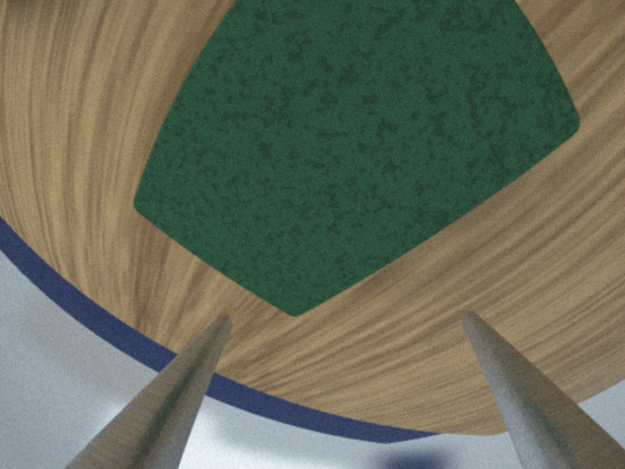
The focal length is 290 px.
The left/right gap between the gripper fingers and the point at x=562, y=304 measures 12.8cm right.
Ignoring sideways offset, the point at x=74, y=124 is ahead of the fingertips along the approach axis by 1.8cm.
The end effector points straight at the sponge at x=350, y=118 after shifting 0.0cm right and 6.7cm up.
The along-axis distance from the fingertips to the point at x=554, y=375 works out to 6.1cm.
